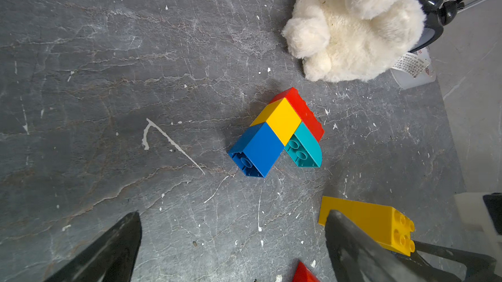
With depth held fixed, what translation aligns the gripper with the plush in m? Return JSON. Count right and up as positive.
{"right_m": 0.147, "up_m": 0.077}
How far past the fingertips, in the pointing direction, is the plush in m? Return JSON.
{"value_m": 0.189}
